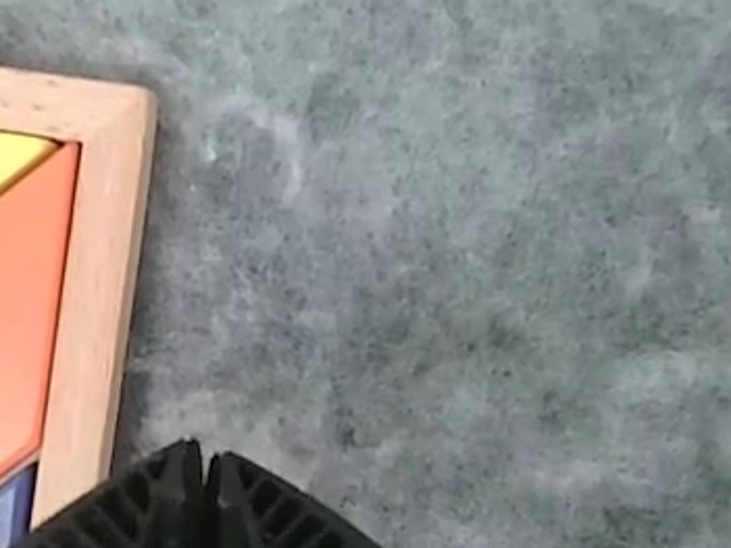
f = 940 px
Input: Distance from camera to the spot at pixel x=490, y=401: does it exceed 8 cm?
Output: Yes.
Input: Based on this photo, what's the distance between the spot at pixel x=71, y=540 and the spot at pixel x=167, y=501, in cm?
Output: 1.3
Input: Estimate, in the real 3D scene, the distance from the spot at pixel x=490, y=401 to the spot at pixel x=719, y=440. (Unit: cm)
Output: 3.7
Input: Let me know how far beyond the spot at pixel x=167, y=501 the spot at pixel x=617, y=76 sits along the viewing direction. (Unit: cm)
Output: 4.6
Input: closer one? the spot at pixel x=719, y=440 / the spot at pixel x=71, y=540
Output: spot at pixel x=71, y=540
Input: In this picture, how far from the camera is the spot at pixel x=386, y=311, in cm?
Output: 15.6
